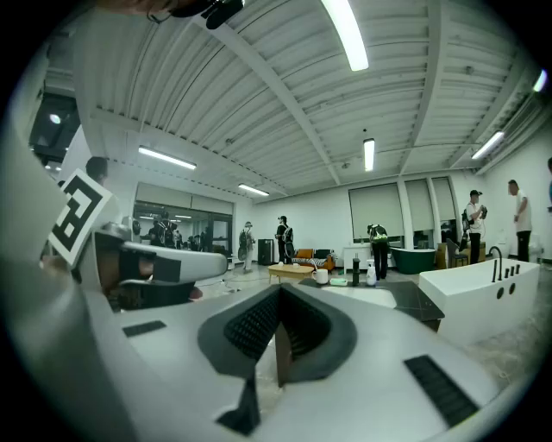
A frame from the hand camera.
Operator: How far from the camera would you say the surface at (304, 181) is?
Robot: Close to 4.31 metres.
Operator: Judge whether the cup lies more than 0.5 metres away from the camera. Return a boolean.
Robot: True
Operator: please estimate depth for the bottle at pixel (370, 274)
Robot: That's 0.72 metres.
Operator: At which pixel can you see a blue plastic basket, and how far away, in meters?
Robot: I can't answer that: there isn't a blue plastic basket in the photo.
Operator: Work out how far the surface at (344, 110) is from the camera's viewpoint.
Robot: About 1.52 metres.
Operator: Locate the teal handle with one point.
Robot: I don't see the teal handle anywhere in the frame.
